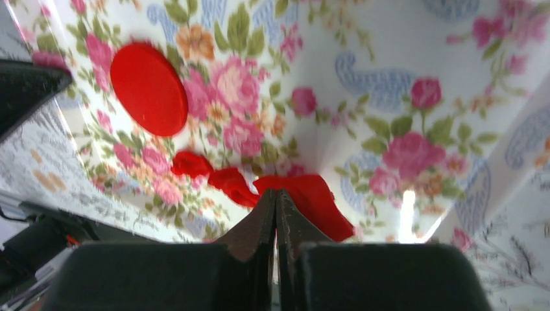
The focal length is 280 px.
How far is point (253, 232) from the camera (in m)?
0.09
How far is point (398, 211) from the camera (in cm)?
15.2
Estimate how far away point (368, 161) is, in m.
0.14
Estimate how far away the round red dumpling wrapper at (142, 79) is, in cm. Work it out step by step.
Real size ≈ 5.9 cm
Edges: (122, 48), (177, 131)
Size in the image = √((177 − 122)² + (131 − 48)²) = 100 px
Depth = focal length × real size ÷ size in the image = 280 × 5.9 ÷ 100 = 16.5 cm
